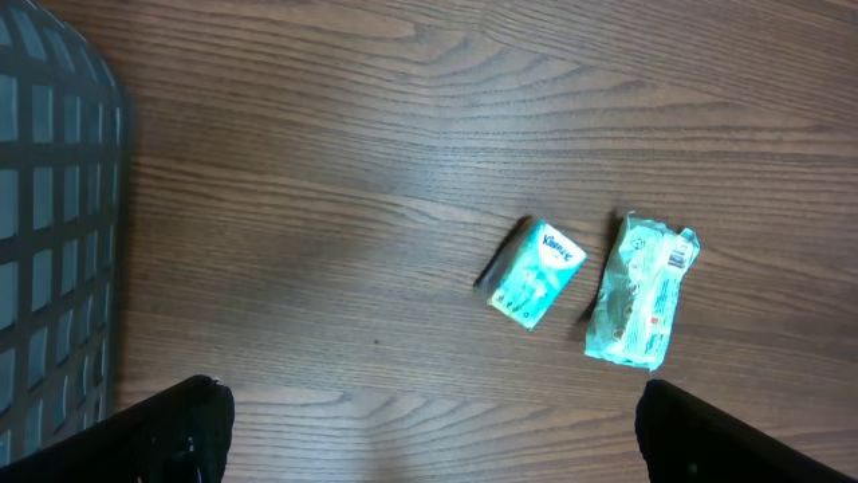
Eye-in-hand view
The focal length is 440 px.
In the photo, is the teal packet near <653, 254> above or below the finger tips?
above
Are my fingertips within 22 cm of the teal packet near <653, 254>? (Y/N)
N
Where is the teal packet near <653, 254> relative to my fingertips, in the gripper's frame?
right 17.6 cm, down 8.7 cm, forward 23.3 cm
